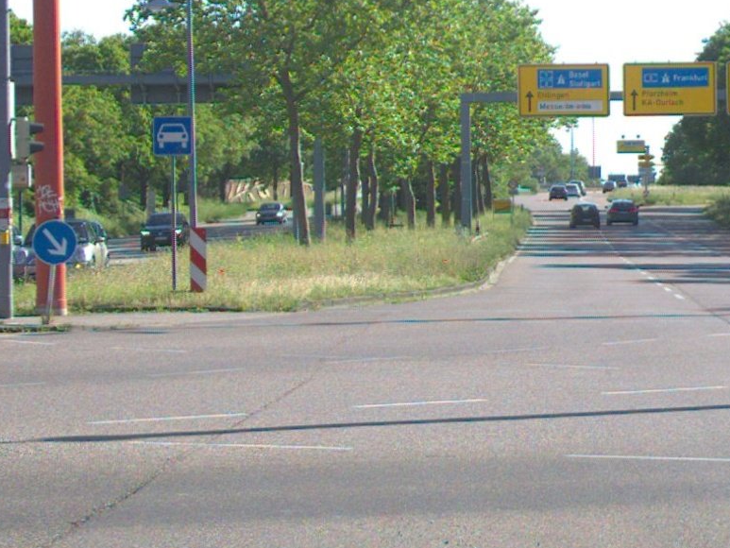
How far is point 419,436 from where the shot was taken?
22001mm

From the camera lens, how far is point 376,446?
21145mm

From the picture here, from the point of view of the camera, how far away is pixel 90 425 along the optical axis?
2340cm

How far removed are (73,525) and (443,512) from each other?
1.91 metres

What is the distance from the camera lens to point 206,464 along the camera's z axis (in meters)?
19.7

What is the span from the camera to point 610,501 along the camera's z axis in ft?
56.5

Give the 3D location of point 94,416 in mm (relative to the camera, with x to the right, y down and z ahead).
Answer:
(-2026, 1060, 24422)

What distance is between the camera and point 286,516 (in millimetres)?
16544

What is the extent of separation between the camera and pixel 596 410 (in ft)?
82.6

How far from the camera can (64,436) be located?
2223 centimetres

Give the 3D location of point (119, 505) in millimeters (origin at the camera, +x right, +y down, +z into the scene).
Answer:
(-1291, 1207, 17119)

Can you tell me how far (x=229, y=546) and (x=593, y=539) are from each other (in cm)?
174

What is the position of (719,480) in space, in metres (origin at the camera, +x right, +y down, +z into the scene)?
(2.04, 1.18, 18.55)

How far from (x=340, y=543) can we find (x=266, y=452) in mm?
5364

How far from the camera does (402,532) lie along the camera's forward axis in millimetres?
15593

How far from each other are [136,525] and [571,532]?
86.1 inches
